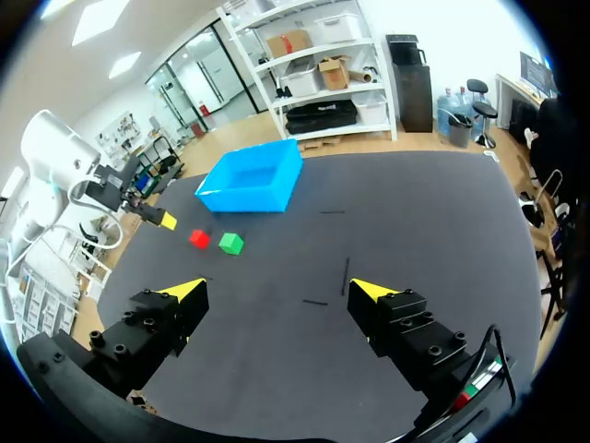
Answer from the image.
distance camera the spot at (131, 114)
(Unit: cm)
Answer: 313.6
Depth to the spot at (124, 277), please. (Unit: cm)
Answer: 46.9
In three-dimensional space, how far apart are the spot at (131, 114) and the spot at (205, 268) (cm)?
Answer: 514.4
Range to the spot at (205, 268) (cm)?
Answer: 37.3
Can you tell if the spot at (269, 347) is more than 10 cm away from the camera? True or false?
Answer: True.
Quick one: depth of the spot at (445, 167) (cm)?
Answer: 29.8
